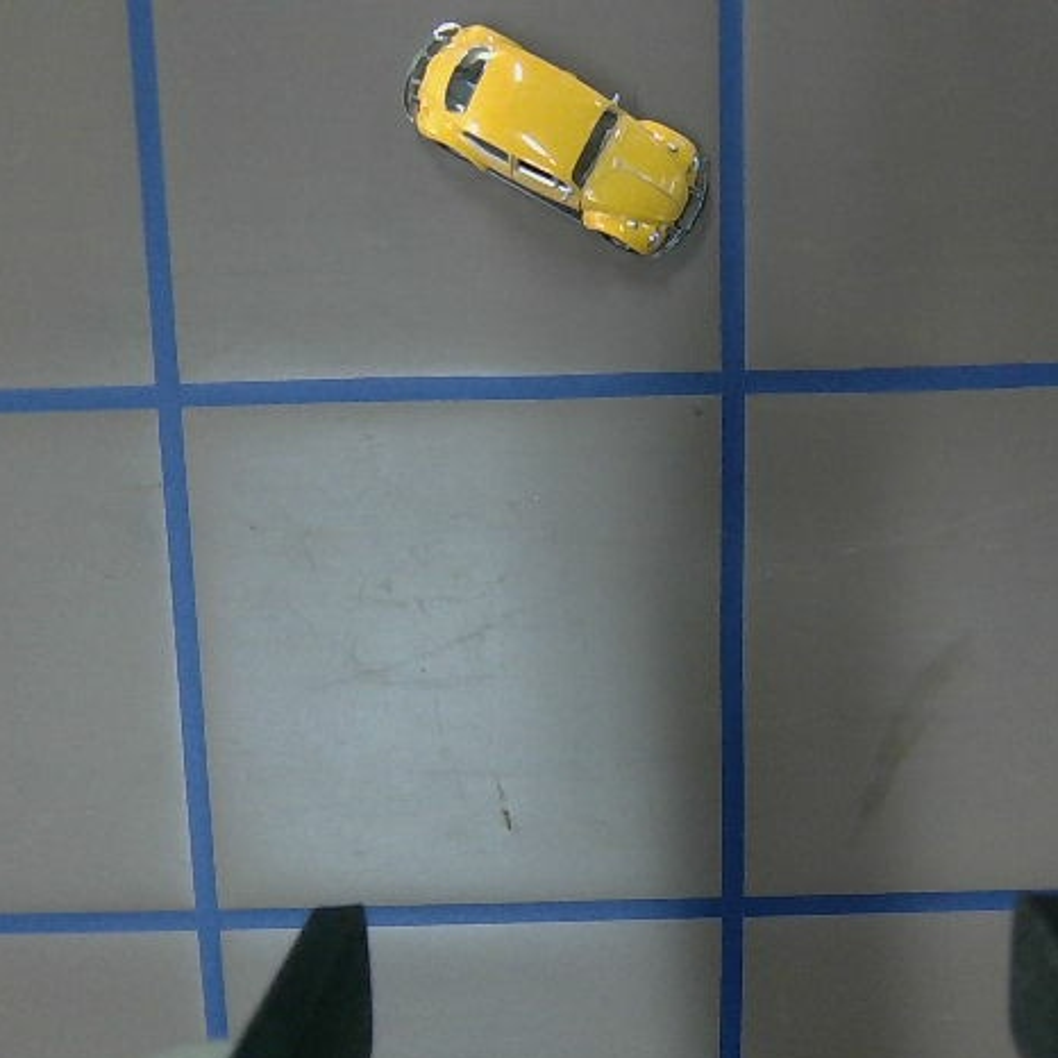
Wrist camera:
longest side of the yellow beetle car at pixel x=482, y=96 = 13.4 centimetres.
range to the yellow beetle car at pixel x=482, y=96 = 41.3 centimetres.
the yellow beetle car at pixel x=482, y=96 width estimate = 4.6 centimetres.
